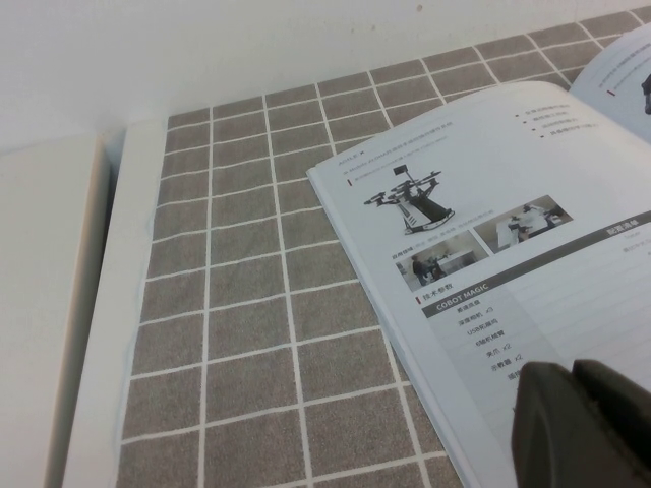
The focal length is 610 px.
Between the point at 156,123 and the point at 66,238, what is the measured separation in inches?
6.30

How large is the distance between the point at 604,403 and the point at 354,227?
0.307 m

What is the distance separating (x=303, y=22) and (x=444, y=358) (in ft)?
1.130

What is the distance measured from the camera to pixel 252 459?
285mm

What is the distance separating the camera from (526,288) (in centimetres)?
32.2

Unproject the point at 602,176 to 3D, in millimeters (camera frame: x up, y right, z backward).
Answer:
(46, 170, -374)

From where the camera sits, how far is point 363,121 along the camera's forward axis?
50.3 centimetres

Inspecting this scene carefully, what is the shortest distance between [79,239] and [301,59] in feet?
0.821

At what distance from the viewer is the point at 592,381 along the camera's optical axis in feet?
0.328

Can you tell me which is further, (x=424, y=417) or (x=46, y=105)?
(x=46, y=105)

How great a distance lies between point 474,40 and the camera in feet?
1.872

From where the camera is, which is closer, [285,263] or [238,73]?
[285,263]

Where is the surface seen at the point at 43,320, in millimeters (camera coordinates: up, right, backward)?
(-42, -171, -382)

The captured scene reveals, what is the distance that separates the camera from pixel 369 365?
0.314m

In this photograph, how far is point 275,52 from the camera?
54.3 centimetres

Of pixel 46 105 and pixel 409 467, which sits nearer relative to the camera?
pixel 409 467

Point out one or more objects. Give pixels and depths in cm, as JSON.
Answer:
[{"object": "white table strip", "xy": [112, 305], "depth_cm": 38.4}]

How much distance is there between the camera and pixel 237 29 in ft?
1.714
